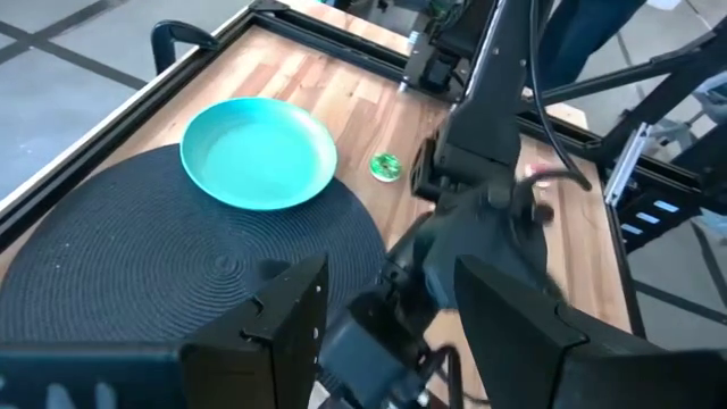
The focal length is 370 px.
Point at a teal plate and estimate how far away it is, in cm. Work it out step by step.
Location: (258, 148)
Endpoints: (181, 153), (335, 153)
Size in the image = 335 - 181 = 154 px
Physical size ~ 20.1 cm
Distance = focal length * physical size / size in the image = 370 * 20.1 / 154 = 48.3 cm
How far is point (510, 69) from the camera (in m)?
0.275
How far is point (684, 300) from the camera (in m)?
1.920
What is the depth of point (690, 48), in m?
0.569
